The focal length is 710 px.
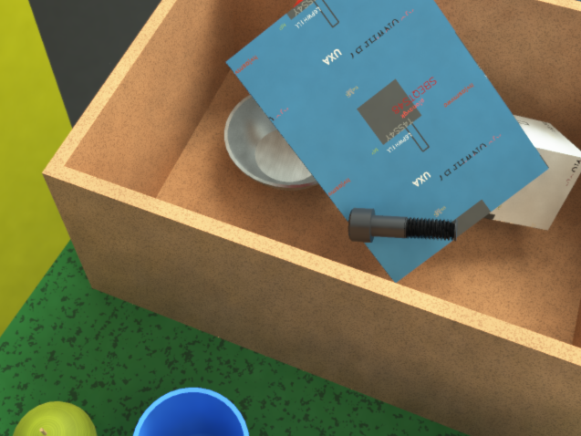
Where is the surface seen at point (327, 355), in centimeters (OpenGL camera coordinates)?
(2.8, -10.2, -53.1)

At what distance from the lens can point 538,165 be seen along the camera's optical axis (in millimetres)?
540

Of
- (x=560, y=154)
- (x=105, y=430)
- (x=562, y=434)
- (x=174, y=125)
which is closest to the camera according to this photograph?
(x=562, y=434)

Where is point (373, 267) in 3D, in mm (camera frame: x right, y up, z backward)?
(72, -43, -626)

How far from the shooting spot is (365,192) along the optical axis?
1.740 ft

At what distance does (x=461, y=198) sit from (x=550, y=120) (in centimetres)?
18.0

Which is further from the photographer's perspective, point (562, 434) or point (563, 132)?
point (563, 132)

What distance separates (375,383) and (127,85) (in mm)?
290

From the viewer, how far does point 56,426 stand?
48.8 centimetres

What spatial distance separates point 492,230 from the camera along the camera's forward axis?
2.136 ft

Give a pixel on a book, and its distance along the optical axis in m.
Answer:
[389, 113], 0.521 m

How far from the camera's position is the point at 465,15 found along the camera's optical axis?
60.2 centimetres

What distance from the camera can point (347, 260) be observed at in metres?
0.628

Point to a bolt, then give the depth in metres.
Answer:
[397,226], 0.506 metres

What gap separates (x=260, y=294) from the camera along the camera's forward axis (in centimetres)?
48.9

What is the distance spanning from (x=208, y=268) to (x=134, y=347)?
0.138 m

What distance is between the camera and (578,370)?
1.356 ft

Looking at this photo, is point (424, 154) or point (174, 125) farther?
point (174, 125)

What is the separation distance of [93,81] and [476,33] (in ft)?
3.864
